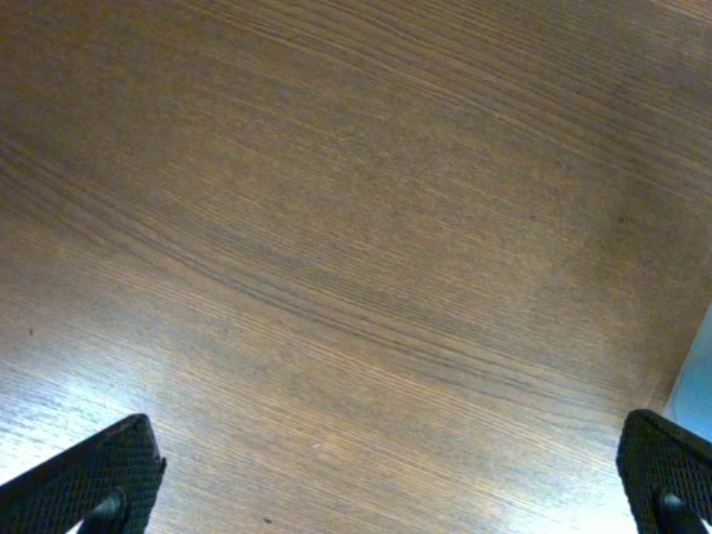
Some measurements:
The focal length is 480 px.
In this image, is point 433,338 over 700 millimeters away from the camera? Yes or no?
No
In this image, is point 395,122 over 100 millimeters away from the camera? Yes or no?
Yes
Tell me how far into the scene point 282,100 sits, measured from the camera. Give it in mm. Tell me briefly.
318 millimeters from the camera.
